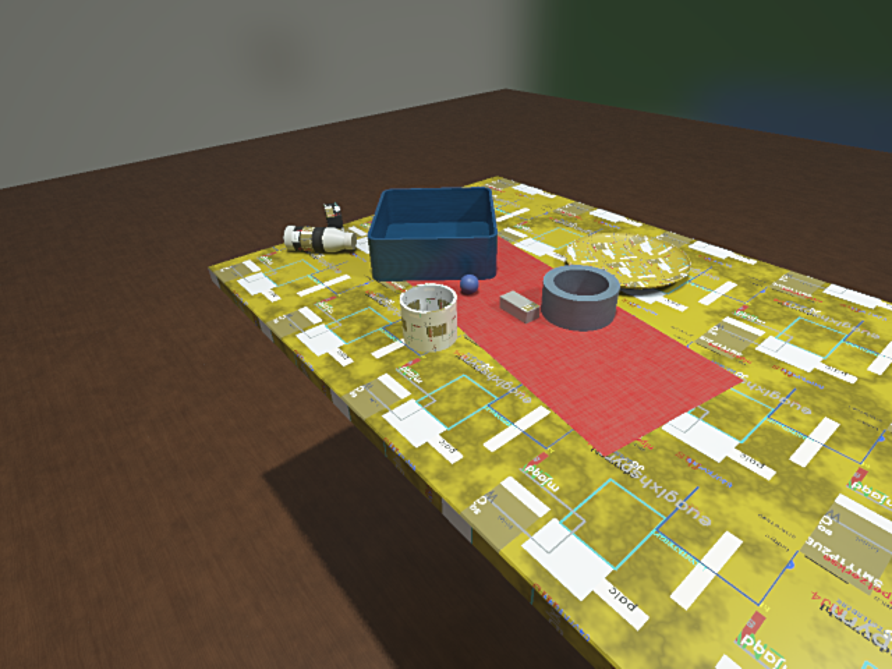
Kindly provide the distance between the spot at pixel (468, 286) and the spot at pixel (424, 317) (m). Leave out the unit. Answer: 0.15
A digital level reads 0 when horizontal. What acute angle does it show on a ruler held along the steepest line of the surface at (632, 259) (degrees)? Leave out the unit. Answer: 0
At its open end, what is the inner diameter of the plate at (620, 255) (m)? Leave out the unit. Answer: 0.19
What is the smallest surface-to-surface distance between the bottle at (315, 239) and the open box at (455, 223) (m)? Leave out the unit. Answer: 0.04
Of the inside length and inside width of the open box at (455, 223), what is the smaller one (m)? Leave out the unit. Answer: 0.19
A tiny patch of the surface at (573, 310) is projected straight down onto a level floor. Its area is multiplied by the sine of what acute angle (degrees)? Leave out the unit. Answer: 0
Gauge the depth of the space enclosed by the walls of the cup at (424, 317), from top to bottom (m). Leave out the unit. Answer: 0.06
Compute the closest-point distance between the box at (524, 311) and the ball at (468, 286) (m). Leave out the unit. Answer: 0.05
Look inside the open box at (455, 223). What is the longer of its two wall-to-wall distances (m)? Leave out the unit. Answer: 0.22
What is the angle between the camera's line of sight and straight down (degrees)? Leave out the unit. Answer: 55
